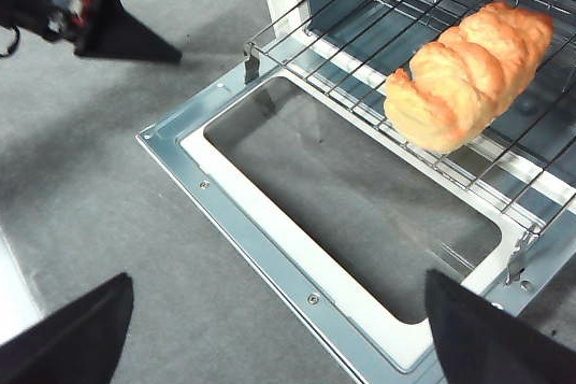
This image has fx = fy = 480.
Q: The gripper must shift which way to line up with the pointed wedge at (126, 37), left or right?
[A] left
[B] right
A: [A] left
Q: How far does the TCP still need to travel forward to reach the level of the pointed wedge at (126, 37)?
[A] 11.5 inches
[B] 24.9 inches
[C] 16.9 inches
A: [A] 11.5 inches
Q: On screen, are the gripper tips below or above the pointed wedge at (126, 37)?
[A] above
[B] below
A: [B] below
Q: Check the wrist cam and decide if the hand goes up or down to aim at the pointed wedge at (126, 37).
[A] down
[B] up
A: [B] up
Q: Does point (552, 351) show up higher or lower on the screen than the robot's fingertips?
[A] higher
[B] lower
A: [B] lower
